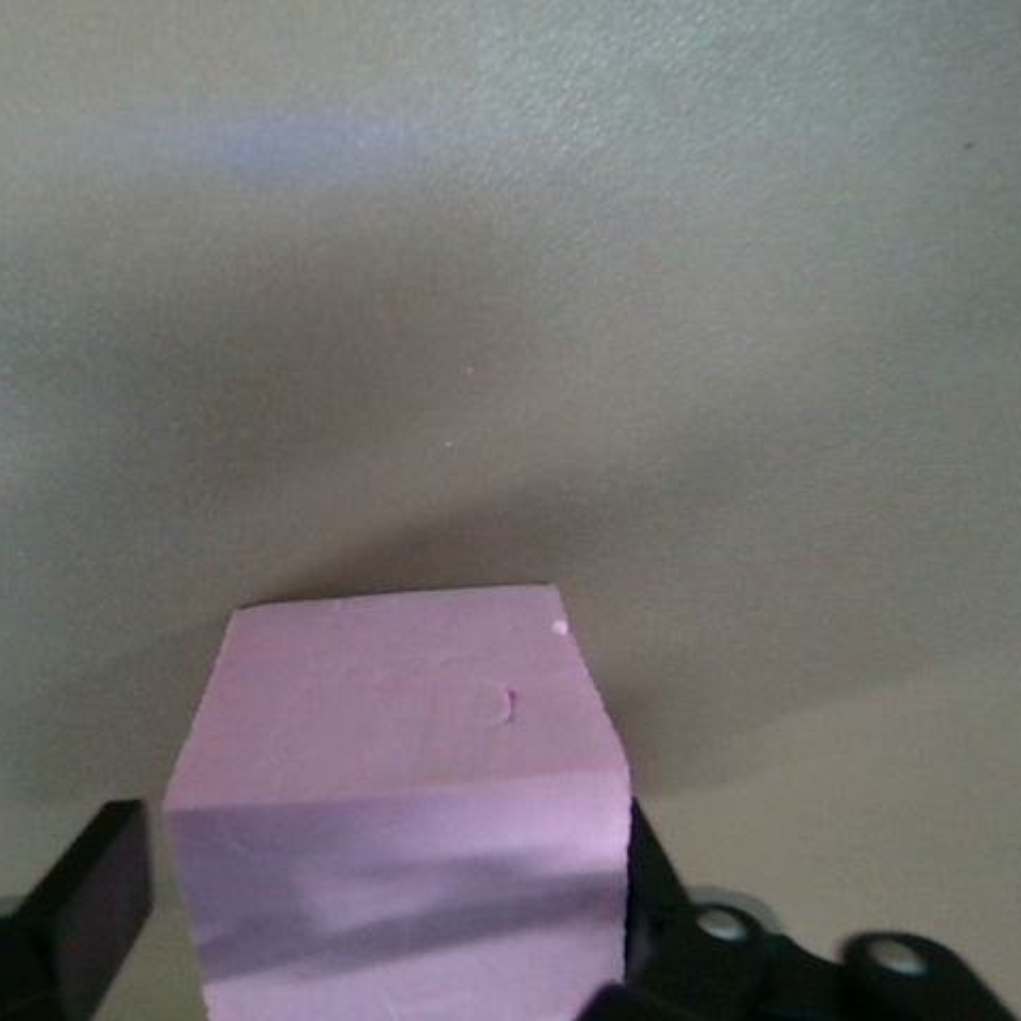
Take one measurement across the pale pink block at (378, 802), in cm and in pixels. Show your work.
Real size ≈ 6.1 cm
Endpoints: (164, 802), (630, 802)
Size in the image = 630 - 164 = 466 px
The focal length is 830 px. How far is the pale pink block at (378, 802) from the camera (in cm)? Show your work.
Distance = focal length × real size / size in the image = 830 × 6.1 / 466 = 10.9 cm
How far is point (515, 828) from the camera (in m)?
0.108
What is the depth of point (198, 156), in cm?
13.2
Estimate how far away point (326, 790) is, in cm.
10.7
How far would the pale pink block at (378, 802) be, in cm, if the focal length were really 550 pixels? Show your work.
Distance = focal length × real size / size in the image = 550 × 6.1 / 466 = 7.2 cm
